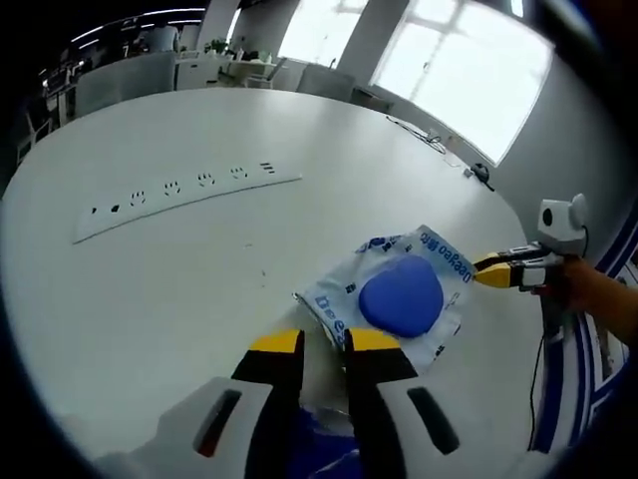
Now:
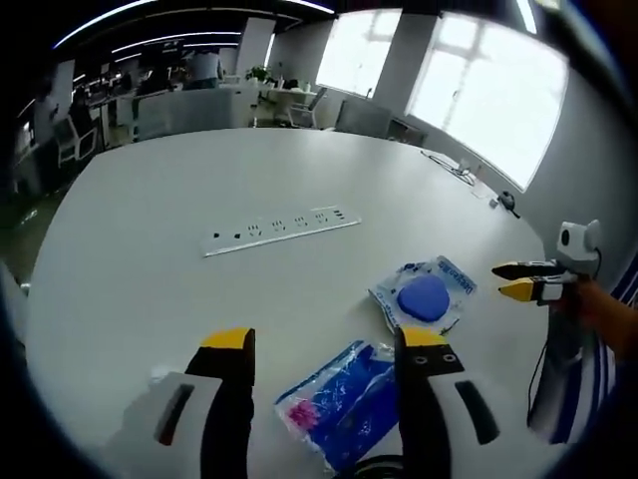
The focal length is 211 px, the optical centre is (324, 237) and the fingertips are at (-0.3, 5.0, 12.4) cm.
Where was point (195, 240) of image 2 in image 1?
[70, 221]
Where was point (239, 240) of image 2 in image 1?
[118, 214]
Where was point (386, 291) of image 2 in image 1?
[337, 290]
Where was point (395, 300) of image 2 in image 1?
[354, 304]
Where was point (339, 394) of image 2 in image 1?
out of view
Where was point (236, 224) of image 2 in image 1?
[121, 193]
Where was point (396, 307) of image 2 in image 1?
[355, 316]
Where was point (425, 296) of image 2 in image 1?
[405, 293]
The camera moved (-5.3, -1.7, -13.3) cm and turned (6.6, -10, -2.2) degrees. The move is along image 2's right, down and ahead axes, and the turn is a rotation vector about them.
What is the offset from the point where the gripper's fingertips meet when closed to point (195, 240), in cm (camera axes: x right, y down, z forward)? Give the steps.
Same point in image 1: (70, 221)
Lens distortion: too large to triangulate
Estimated depth ≈ 27.4 cm
Right of the camera ≈ -19.4 cm
Down from the camera ≈ 0.5 cm
From the fingertips = (right, down, depth) - fingertips = (-19.4, 0.5, 27.4) - (-0.3, 5.0, 12.4) = (-19.1, -4.5, 15.0) cm
Between the fingers? no
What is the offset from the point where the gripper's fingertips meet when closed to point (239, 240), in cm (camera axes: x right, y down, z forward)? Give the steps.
Same point in image 1: (118, 214)
Lens distortion: too large to triangulate
Estimated depth ≈ 29.9 cm
Right of the camera ≈ -12.8 cm
Down from the camera ≈ 0.5 cm
From the fingertips = (right, down, depth) - fingertips = (-12.8, 0.5, 29.9) - (-0.3, 5.0, 12.4) = (-12.5, -4.5, 17.5) cm
Between the fingers? no
